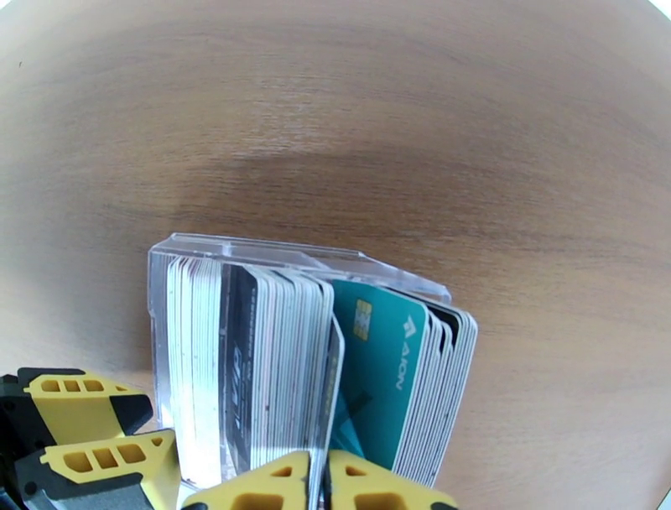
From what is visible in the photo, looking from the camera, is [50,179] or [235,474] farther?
[50,179]

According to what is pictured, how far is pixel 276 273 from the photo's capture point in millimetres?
101

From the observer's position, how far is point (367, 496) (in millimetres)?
66

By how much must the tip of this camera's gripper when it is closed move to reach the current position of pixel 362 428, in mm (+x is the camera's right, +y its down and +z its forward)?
(7, -6, 5)

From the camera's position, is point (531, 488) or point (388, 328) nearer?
point (388, 328)

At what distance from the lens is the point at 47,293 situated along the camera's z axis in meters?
0.174

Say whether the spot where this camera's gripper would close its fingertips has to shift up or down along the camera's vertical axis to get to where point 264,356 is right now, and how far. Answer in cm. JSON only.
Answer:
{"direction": "up", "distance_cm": 2.7}

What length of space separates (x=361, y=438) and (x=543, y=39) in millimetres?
214

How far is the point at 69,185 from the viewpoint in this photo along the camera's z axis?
0.162 meters

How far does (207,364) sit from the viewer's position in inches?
4.25

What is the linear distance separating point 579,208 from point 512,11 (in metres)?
0.118

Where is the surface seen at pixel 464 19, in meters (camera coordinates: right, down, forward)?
(0.070, -0.134, 0.134)

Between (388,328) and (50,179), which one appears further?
(50,179)

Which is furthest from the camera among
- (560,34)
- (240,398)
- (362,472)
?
(560,34)

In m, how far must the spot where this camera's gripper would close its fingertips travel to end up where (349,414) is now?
0.014

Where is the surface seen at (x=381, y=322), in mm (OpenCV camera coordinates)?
(13, 12, 93)

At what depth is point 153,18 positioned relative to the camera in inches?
5.65

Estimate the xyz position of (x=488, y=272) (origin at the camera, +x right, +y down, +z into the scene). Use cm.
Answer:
(7.4, -0.2, 15.4)

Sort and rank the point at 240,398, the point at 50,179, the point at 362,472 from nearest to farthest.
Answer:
the point at 362,472 < the point at 240,398 < the point at 50,179

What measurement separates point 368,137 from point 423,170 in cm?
2.8

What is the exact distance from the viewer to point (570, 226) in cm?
14.7

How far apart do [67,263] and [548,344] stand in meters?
0.280

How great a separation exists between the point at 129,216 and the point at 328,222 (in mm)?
106

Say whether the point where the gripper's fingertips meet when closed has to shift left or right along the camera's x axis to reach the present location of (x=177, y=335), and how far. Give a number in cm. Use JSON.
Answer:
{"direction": "left", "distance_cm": 5.2}

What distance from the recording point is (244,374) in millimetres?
98

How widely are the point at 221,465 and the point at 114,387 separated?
0.214 feet

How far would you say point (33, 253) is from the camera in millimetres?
171
